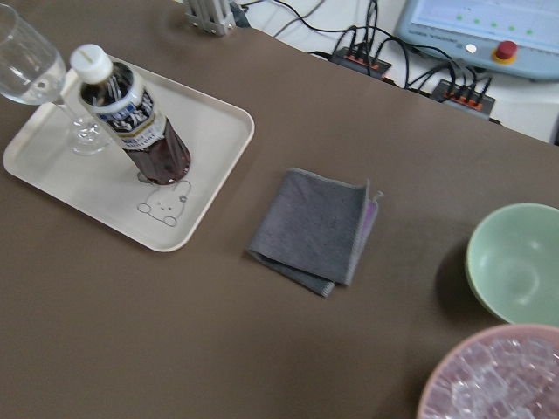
1. What's the camera depth reading for point <327, 223>?
Looking through the camera, point <327, 223> is about 484 mm away.
2. Give the depth of point <5, 58> relative to the camera.
Looking through the camera, point <5, 58> is about 384 mm away.
3. Can you tell if point <9, 149> is closer to the camera than point <100, 121>? Yes or no?
no
4. Tell me how far into the scene point <275, 94> sits, measured from the camera.
Measured from the camera, point <275, 94> is 567 mm away.
